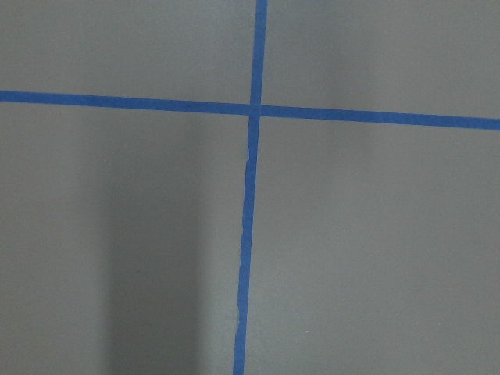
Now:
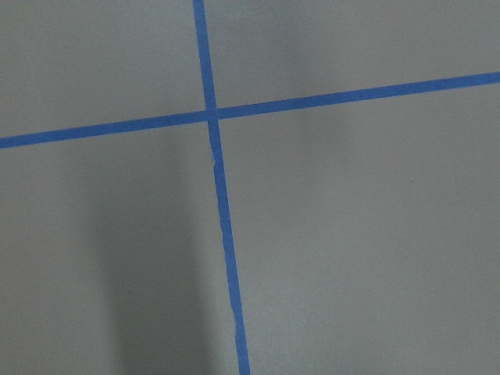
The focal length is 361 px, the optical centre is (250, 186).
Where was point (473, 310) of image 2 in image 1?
[474, 351]
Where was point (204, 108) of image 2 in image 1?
[248, 102]
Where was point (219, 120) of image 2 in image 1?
[261, 117]
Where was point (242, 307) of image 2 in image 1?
[248, 307]
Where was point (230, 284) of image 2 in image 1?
[240, 282]
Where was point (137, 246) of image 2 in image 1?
[155, 227]
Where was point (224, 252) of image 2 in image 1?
[240, 249]
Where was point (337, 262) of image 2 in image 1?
[351, 280]
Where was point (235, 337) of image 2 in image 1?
[235, 335]
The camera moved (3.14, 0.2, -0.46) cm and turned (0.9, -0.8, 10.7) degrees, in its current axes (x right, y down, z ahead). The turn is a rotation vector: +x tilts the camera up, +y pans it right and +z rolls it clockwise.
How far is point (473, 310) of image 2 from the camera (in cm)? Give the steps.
In image 1: (474, 351)
Lens distortion: small
With the camera's turn undone = (474, 351) rotated by (-0.9, 0.8, -10.7) degrees = (510, 314)
Parallax in x = 510 − 473 = 37 px
Pixels from centre = 510 − 250 = 260 px
Depth = (focal length × move right − pixels from centre × move ahead) / parallax = (361 × 3.14 − 260 × (-0.46)) / 37 = (1133.54 − (-119.6)) / 37 = 1253.14 / 37 = 33.9 cm
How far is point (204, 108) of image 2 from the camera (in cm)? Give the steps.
In image 1: (248, 102)
Lens distortion: small
With the camera's turn undone = (248, 102) rotated by (-0.9, 0.8, -10.7) degrees = (238, 109)
Parallax in x = 238 − 204 = 34 px
Pixels from centre = 238 − 250 = -12 px
Depth = (focal length × move right − pixels from centre × move ahead) / parallax = (361 × 3.14 − (-12) × (-0.46)) / 34 = (1133.54 − 5.52) / 34 = 1128.02 / 34 = 33.2 cm
